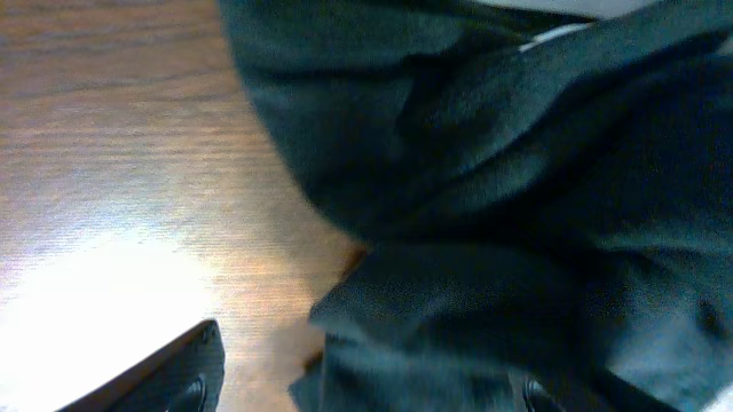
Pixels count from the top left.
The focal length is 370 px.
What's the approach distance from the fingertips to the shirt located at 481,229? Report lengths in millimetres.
38
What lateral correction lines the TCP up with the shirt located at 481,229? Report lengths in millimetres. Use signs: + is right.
39
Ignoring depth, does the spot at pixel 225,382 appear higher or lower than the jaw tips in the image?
lower
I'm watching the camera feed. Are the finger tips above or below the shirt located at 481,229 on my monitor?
below
